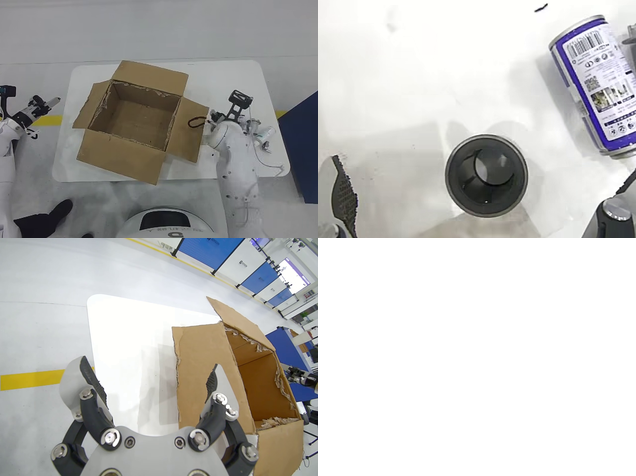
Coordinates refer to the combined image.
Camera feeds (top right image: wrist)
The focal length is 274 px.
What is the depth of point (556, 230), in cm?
22.7
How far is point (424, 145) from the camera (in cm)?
24.4
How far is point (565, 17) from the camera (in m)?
0.23
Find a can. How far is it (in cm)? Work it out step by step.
Pixel: (603, 85)
Edges: (573, 25), (634, 149)
Size in pixels = sqrt((634 - 573)^2 + (149 - 25)^2) = 138 px
True size: about 9.3 cm
Depth = focal length * true size / size in pixels = 274 * 9.3 / 138 = 18.5 cm
